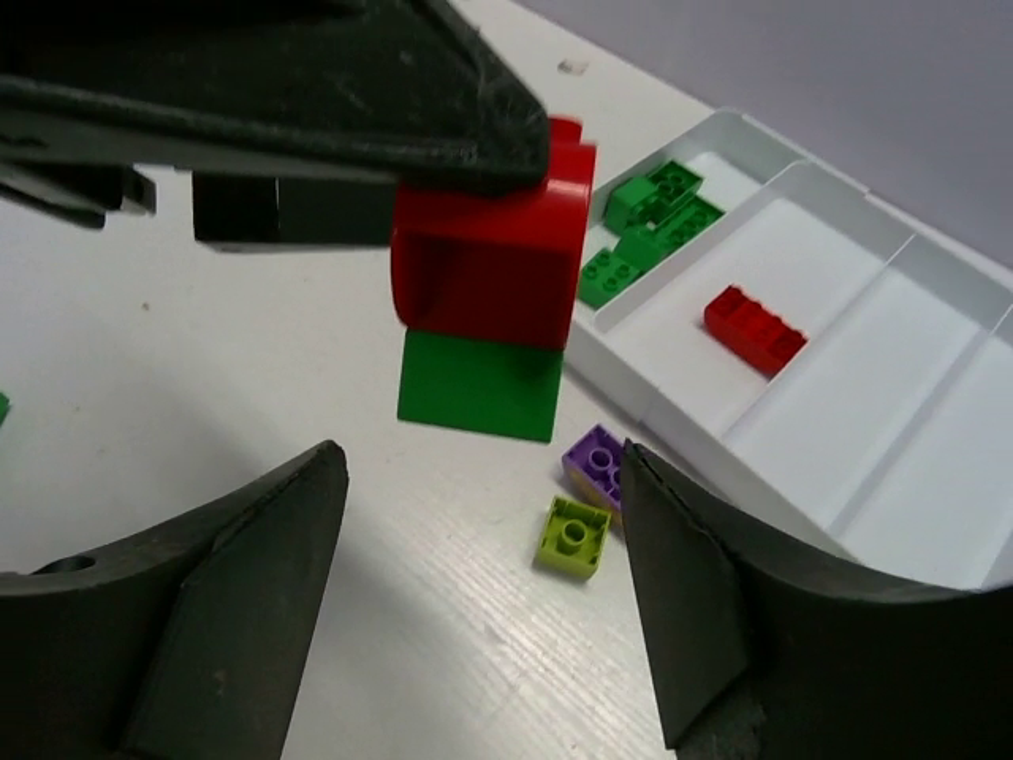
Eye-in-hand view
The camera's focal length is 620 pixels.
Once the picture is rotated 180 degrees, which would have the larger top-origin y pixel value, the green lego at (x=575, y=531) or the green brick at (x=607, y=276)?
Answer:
The green brick
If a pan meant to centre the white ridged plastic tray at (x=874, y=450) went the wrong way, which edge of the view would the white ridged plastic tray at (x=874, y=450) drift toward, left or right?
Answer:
Right
